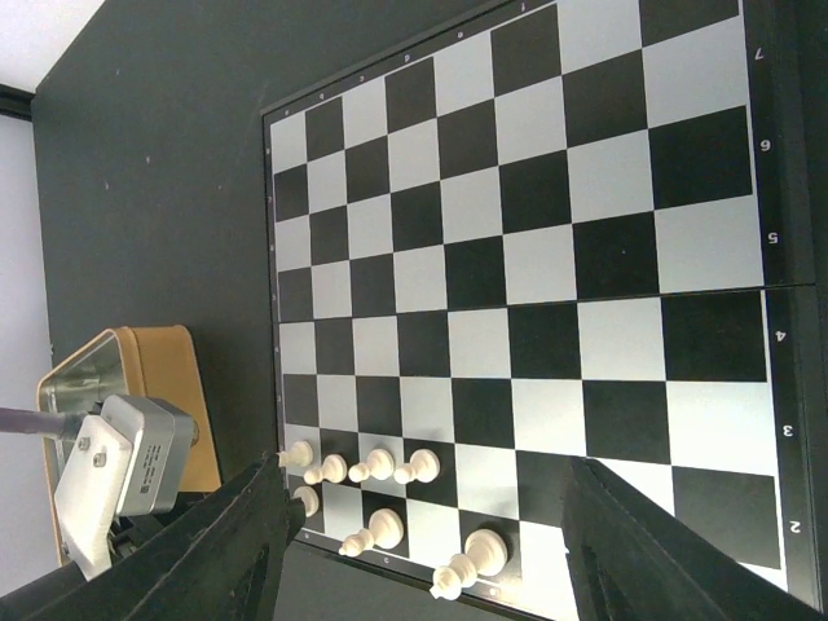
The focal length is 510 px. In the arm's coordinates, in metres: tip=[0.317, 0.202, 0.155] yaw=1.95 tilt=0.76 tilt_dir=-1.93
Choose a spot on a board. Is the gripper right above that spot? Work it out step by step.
Board: pixel (531, 258)
Where the gripper would land: (610, 400)
Offset right in the picture ≈ -0.032 m
Offset up in the picture ≈ 0.059 m
Picture right, in the arm's axes = (cos(yaw), sin(yaw)) = (cos(1.95), sin(1.95)) = (-0.370, 0.929)
Picture up, in the arm's axes = (-sin(yaw), cos(yaw)) = (-0.929, -0.370)
Move = offset right * picture right + offset up * picture up = -0.032 * (-0.370, 0.929) + 0.059 * (-0.929, -0.370) = (-0.043, -0.052) m
Goal = tip + move = (0.317, 0.202) + (-0.043, -0.052) = (0.274, 0.150) m
Length of the move = sqrt((-0.043)^2 + (-0.052)^2) = 0.067 m
Lined up (within 0.02 m)? 0.067 >= 0.02, so no
